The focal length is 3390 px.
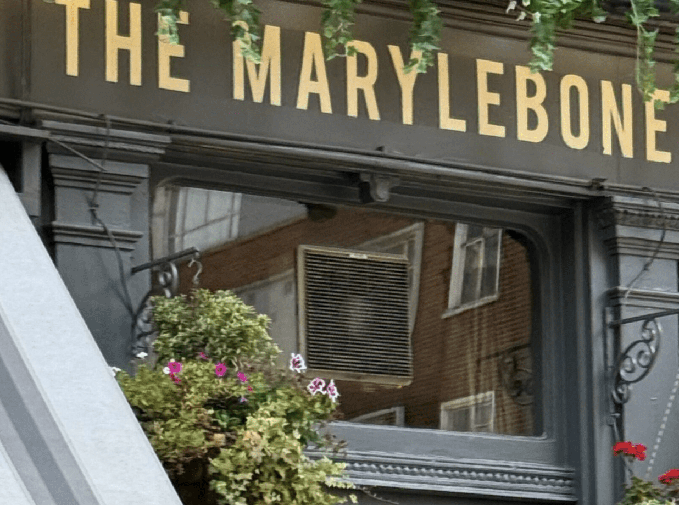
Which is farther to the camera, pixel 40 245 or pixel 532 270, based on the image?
pixel 532 270

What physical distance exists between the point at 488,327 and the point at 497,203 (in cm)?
57

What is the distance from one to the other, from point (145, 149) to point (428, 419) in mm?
1972

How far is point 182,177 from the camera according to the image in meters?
14.4

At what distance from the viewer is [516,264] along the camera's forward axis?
15.6 meters

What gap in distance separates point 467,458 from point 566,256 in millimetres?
1202

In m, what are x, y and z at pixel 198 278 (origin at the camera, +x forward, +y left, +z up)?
(14.28, 0.59, -0.11)

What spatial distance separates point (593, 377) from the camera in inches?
594

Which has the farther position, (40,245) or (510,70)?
(510,70)

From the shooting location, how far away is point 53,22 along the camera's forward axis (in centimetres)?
1372

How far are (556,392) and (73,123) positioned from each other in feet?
9.63

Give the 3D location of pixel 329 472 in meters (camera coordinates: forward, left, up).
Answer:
(12.60, 0.04, -0.82)

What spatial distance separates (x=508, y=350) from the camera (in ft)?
50.8

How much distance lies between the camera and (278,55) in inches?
571

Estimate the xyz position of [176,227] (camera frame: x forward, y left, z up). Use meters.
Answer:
(14.33, 0.69, 0.10)

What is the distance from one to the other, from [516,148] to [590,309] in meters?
0.80

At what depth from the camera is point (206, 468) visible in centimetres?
1260

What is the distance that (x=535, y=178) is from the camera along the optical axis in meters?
15.1

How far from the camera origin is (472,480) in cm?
1476

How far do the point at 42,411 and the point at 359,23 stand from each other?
3.56 meters
